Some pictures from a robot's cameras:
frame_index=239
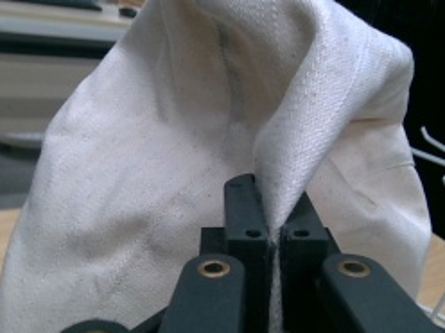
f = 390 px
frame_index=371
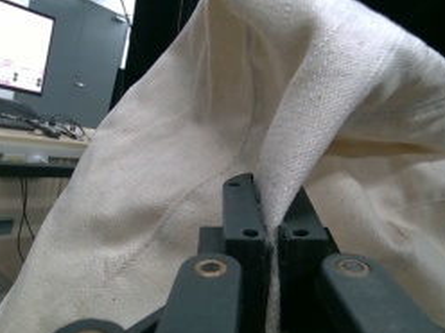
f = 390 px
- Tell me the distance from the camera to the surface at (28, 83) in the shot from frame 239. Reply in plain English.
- From where the picture was taken, the surface at (28, 83) in the shot from frame 239 is about 134.0 cm away.
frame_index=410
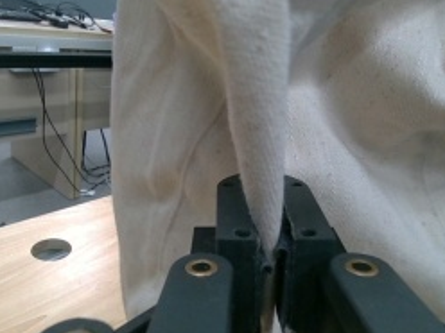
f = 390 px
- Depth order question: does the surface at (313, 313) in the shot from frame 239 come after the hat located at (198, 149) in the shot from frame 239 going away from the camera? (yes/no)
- no
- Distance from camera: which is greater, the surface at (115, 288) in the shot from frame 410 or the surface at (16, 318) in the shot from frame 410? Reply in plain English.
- Of the surface at (115, 288) in the shot from frame 410 and the surface at (16, 318) in the shot from frame 410, the more distant from the viewpoint is the surface at (115, 288) in the shot from frame 410.
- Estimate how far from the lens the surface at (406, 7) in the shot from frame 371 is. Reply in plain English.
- The range from the camera to the surface at (406, 7) in the shot from frame 371 is 112.3 cm.
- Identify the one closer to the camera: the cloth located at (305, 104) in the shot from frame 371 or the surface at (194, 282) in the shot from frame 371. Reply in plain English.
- Between the cloth located at (305, 104) in the shot from frame 371 and the surface at (194, 282) in the shot from frame 371, the one that comes first in depth is the surface at (194, 282) in the shot from frame 371.
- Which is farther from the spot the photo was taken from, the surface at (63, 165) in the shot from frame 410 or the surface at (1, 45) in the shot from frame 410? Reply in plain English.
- Of the surface at (63, 165) in the shot from frame 410 and the surface at (1, 45) in the shot from frame 410, the one with the larger depth is the surface at (63, 165) in the shot from frame 410.
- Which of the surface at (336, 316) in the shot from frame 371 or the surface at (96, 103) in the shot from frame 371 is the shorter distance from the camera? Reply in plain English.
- When the surface at (336, 316) in the shot from frame 371 and the surface at (96, 103) in the shot from frame 371 are compared by distance to the camera, the closer is the surface at (336, 316) in the shot from frame 371.
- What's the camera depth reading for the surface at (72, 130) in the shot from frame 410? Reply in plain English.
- The surface at (72, 130) in the shot from frame 410 sits 162.6 cm from the camera.
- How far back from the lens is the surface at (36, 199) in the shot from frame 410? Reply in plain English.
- The estimated depth of the surface at (36, 199) in the shot from frame 410 from the camera is 168.5 cm.
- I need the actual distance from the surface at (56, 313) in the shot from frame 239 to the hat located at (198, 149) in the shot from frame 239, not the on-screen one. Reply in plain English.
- The distance from the surface at (56, 313) in the shot from frame 239 to the hat located at (198, 149) in the shot from frame 239 is 7.9 cm.
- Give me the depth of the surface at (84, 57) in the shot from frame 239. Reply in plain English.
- The distance between the lens and the surface at (84, 57) in the shot from frame 239 is 110.5 cm.
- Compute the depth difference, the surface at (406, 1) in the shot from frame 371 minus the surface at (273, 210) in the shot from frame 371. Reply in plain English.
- The surface at (406, 1) in the shot from frame 371 is farther from the camera than the surface at (273, 210) in the shot from frame 371 by 102.7 cm.
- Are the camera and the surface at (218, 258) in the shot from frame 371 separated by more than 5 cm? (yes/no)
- yes
